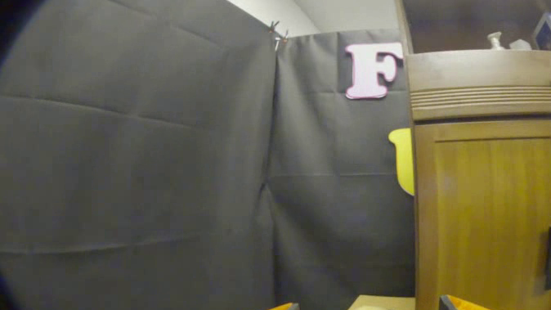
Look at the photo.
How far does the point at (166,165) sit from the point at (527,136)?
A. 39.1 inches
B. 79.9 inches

A

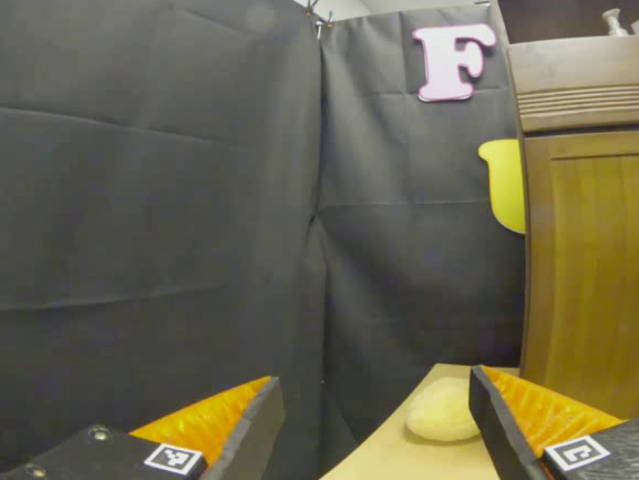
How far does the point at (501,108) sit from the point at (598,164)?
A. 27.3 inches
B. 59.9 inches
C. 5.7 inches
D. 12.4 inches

A

